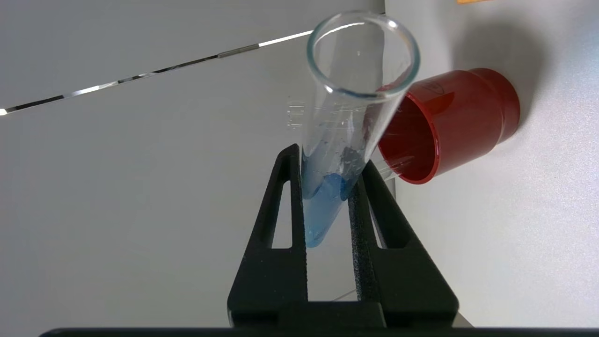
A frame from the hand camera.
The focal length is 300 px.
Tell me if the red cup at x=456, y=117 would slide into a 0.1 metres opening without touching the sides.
yes

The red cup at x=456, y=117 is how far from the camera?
In camera coordinates, the red cup at x=456, y=117 has a depth of 21.8 centimetres.

